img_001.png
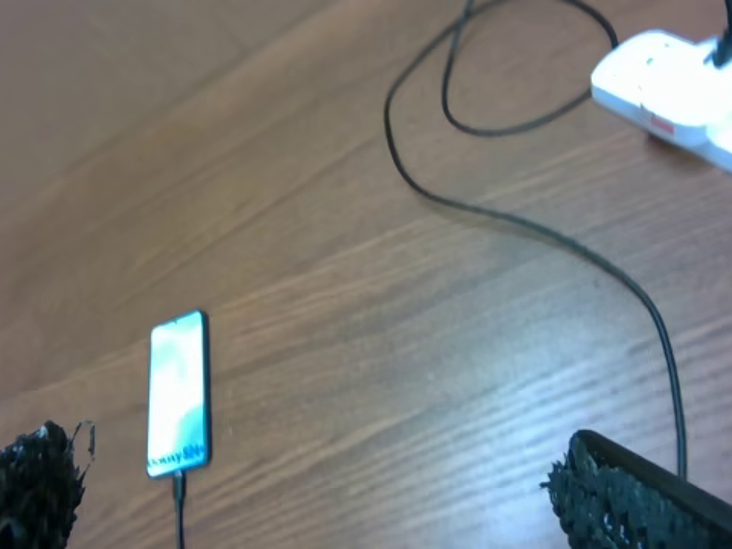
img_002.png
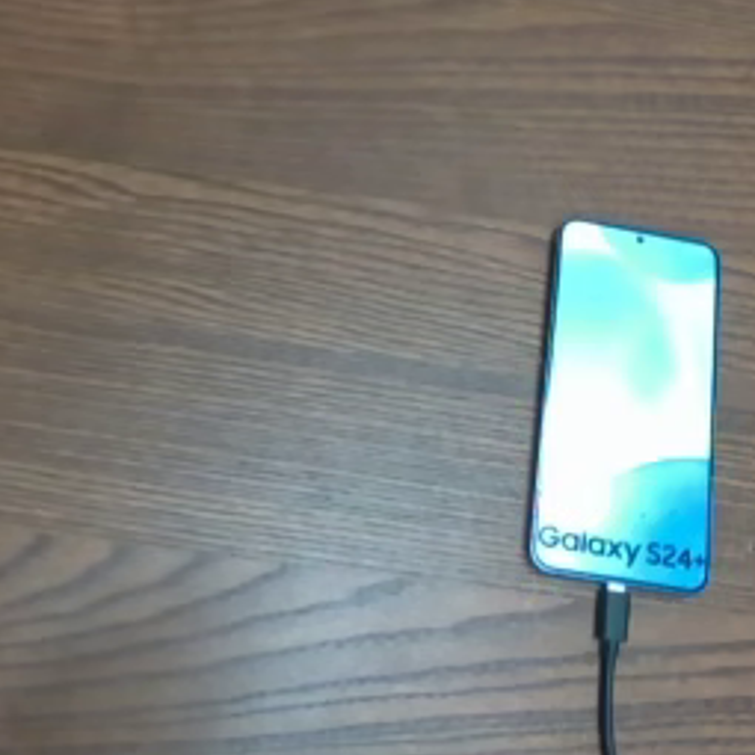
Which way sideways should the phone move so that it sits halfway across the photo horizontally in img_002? left
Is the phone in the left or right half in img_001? left
